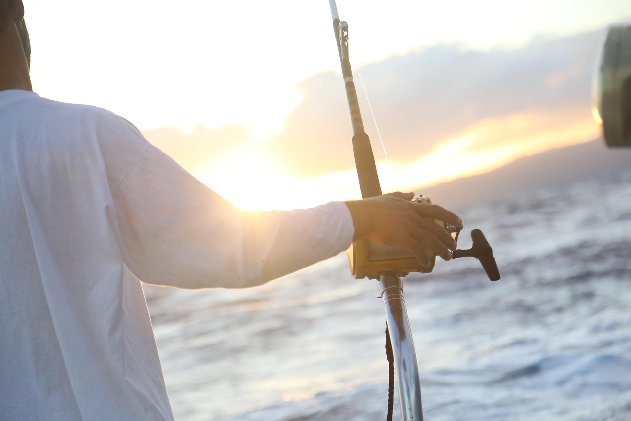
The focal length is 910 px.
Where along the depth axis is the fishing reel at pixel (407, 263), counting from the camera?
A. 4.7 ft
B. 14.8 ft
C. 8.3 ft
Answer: A
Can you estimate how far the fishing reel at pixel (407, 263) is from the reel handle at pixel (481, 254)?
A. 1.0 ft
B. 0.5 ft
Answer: B
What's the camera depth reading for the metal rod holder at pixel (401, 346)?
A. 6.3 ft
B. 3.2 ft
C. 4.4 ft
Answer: C
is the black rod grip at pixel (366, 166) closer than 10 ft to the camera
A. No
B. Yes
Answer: B
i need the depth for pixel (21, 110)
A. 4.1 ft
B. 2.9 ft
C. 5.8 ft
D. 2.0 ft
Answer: A
